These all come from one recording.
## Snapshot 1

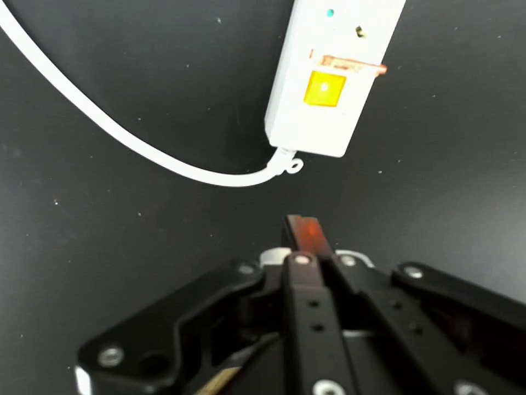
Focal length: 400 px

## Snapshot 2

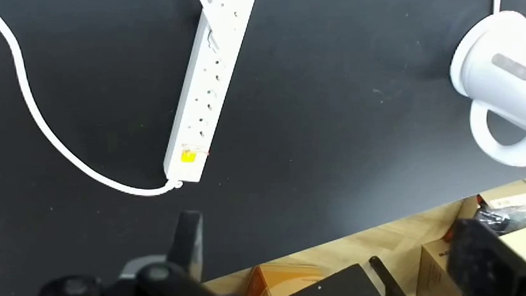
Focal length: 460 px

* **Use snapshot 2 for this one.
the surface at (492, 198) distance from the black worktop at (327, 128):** 170 cm
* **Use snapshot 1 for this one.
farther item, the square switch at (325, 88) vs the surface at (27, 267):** the surface at (27, 267)
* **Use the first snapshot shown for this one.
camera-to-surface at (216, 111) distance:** 28 cm
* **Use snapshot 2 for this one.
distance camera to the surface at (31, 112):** 57 cm
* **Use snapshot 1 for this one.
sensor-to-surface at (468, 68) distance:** 28 cm
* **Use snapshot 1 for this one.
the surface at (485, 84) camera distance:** 28 cm
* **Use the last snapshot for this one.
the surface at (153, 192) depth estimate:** 69 cm
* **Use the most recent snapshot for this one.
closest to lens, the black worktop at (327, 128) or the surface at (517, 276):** the surface at (517, 276)
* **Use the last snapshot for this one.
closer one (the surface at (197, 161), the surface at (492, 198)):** the surface at (197, 161)
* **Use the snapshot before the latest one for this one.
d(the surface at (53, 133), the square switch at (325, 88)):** 19 cm
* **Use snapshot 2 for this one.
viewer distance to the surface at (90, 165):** 64 cm
